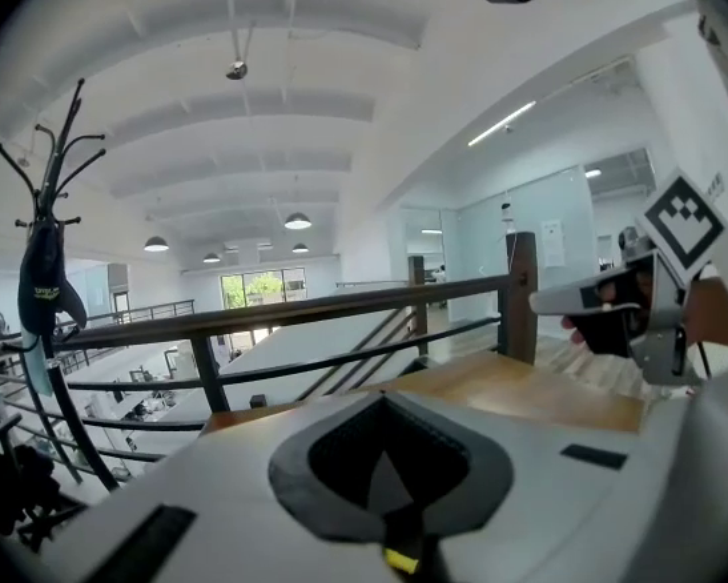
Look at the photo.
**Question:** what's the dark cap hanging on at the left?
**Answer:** a coat rack

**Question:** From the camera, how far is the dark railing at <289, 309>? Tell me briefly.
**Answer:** Around 0.61 m.

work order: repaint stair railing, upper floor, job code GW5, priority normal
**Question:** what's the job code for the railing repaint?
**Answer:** the job code is GW5.

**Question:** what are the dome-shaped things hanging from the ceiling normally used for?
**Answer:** lighting the room

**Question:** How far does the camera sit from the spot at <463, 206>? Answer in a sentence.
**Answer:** I'd estimate 3.73 m.

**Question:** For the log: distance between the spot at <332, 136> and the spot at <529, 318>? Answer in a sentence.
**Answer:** The distance is about 4.22 m.

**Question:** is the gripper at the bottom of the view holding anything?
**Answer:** no, it doesn't look like it's holding anything.

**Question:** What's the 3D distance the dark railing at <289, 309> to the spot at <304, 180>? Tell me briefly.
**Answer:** 5.04 m

